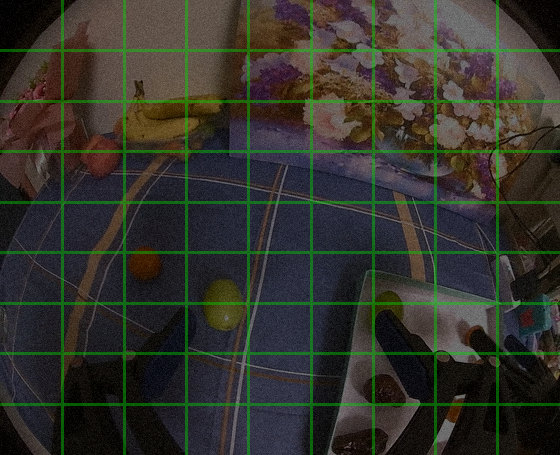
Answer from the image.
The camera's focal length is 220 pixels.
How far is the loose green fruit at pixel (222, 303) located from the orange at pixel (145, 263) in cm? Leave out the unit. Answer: 10.1
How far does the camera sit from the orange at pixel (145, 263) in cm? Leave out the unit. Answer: 19.9
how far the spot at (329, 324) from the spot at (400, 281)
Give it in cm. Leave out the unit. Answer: 9.8
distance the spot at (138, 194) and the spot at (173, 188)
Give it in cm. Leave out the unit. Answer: 6.4
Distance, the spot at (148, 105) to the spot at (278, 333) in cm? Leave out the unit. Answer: 43.0
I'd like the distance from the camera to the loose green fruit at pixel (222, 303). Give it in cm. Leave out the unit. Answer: 18.4
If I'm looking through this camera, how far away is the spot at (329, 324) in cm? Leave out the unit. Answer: 21.5
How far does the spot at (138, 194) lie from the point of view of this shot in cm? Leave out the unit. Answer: 27.4
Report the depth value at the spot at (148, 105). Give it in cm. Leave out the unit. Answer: 27.5
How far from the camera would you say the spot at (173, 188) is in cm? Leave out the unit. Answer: 28.6
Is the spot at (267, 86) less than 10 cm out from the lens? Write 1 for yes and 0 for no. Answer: 0
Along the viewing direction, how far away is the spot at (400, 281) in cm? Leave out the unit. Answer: 22.3
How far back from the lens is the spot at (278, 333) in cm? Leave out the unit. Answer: 20.6
